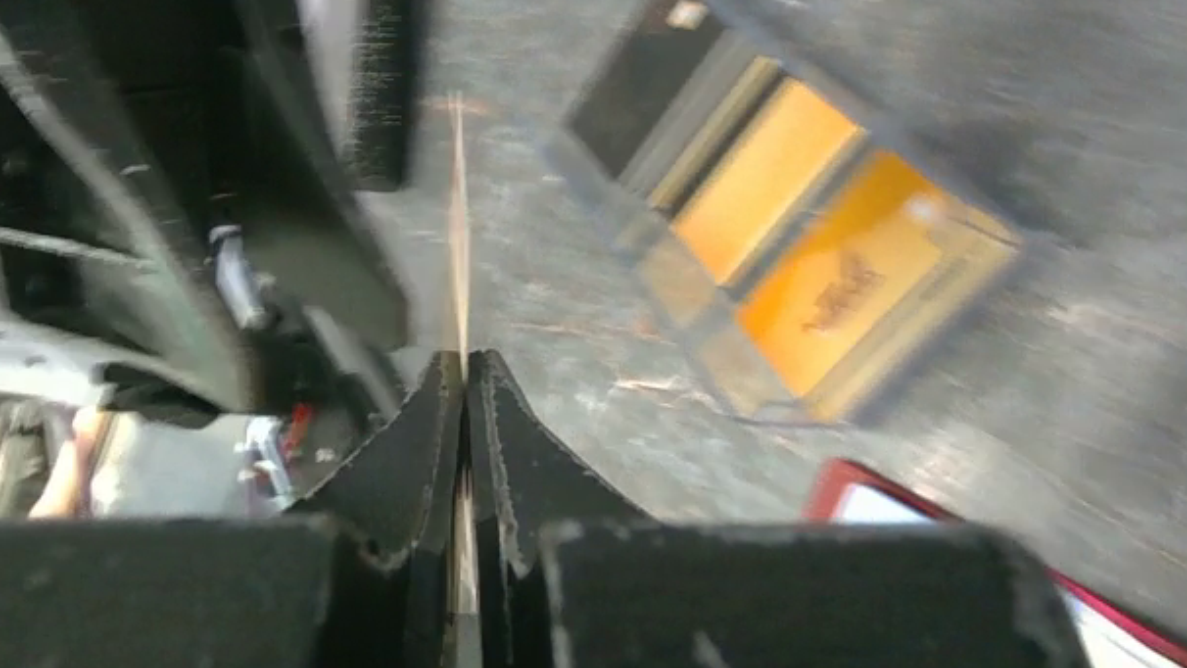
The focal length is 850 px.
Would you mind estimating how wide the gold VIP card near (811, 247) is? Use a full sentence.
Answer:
For the gold VIP card near (811, 247), the width is 11.8 centimeters.
